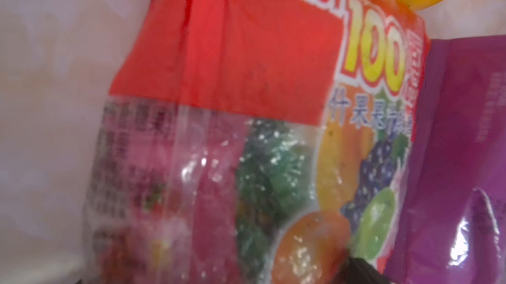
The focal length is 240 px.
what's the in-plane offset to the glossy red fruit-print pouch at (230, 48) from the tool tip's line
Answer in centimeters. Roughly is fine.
right 0; up 8
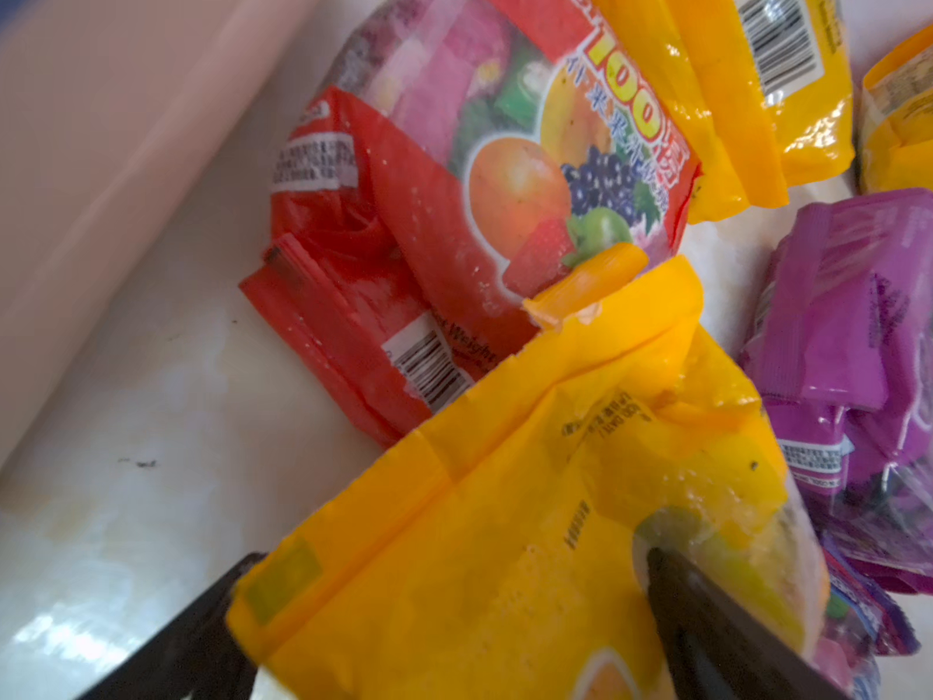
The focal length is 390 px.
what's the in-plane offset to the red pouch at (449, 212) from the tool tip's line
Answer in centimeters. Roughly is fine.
left 0; up 7
